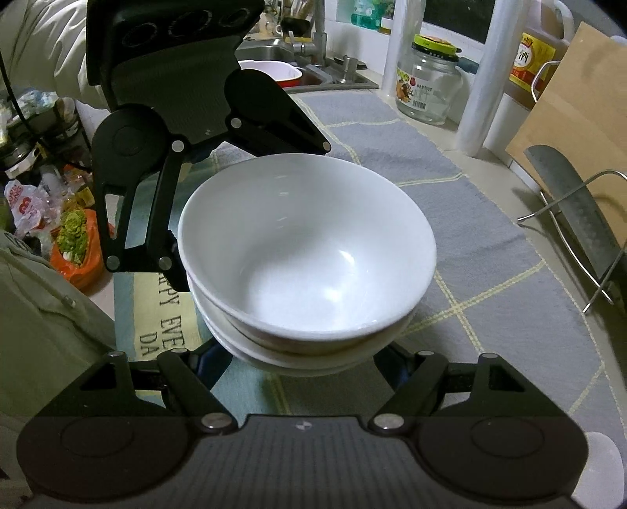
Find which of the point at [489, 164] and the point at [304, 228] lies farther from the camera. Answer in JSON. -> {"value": "point at [489, 164]"}
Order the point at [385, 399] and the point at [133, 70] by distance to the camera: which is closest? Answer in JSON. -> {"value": "point at [133, 70]"}
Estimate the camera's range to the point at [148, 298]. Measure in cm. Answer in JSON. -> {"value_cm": 21.0}
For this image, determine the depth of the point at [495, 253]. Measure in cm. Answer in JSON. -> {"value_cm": 25.4}
